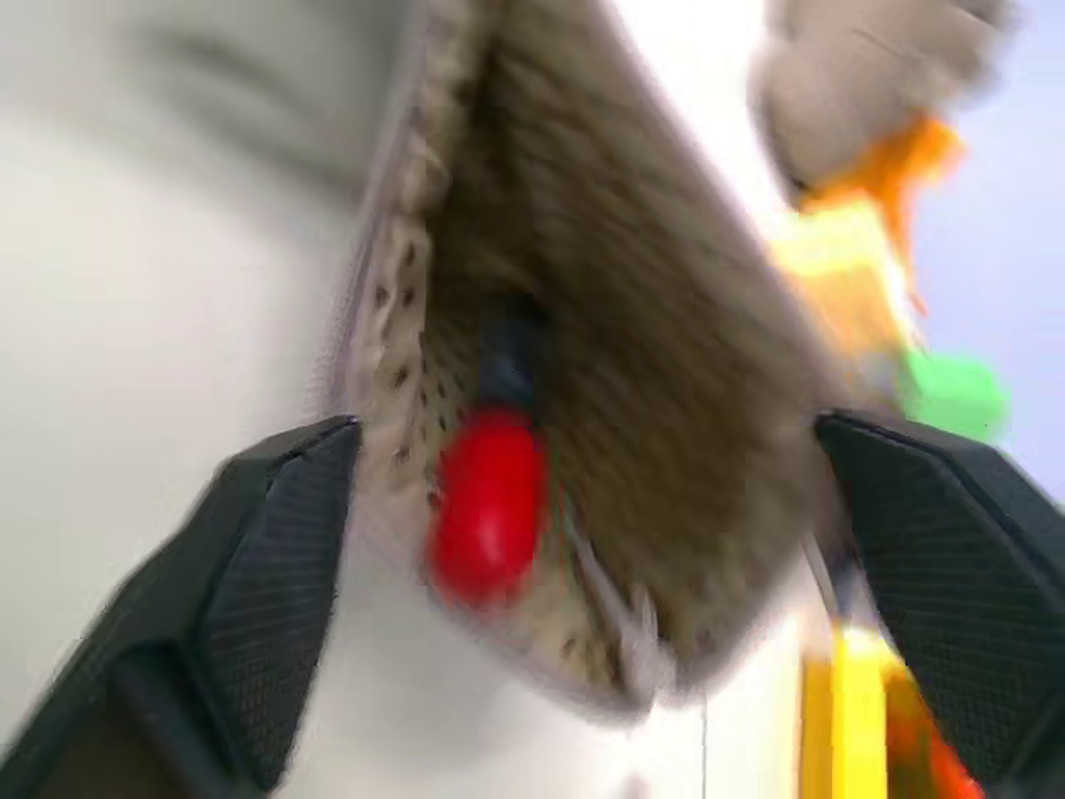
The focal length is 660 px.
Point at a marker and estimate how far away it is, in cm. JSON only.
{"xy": [488, 498], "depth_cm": 11.0}
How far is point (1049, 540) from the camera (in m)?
0.062
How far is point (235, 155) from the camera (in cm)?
14.9
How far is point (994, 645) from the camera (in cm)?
6.5
